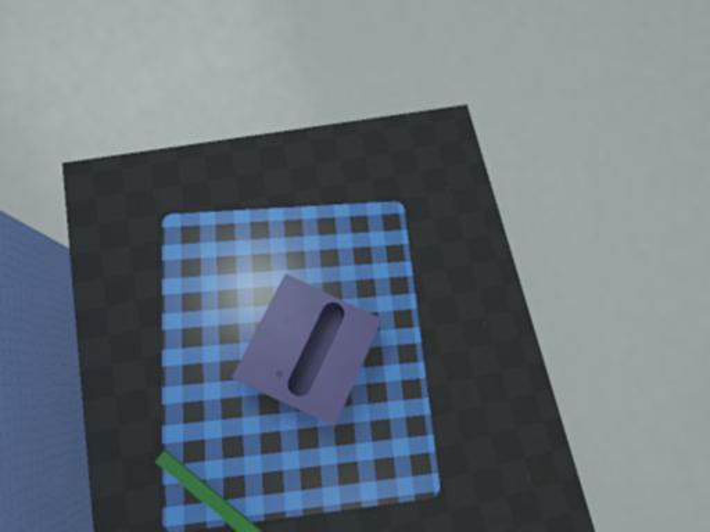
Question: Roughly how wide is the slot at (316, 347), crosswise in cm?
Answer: 3.2 cm

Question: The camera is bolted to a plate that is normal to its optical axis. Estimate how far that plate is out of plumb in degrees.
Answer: 75°

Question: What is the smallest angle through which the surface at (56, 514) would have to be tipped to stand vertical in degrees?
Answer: 0°

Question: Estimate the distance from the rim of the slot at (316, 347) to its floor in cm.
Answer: 4.7 cm

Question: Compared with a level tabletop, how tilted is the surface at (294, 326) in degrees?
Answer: 1°

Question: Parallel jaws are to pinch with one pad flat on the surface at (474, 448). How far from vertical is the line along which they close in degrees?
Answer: 0°

